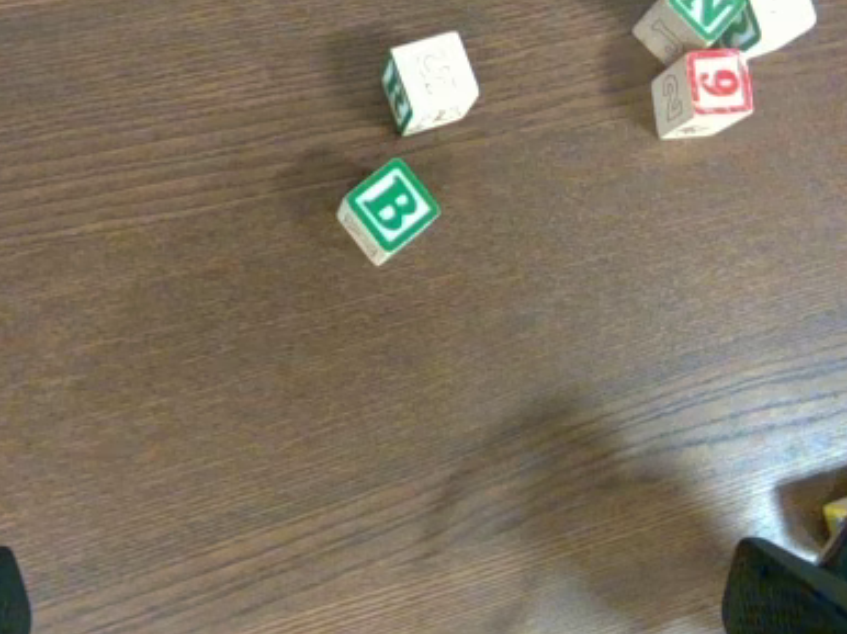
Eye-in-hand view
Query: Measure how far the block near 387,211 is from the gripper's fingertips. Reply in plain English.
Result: Estimated at 211 mm.
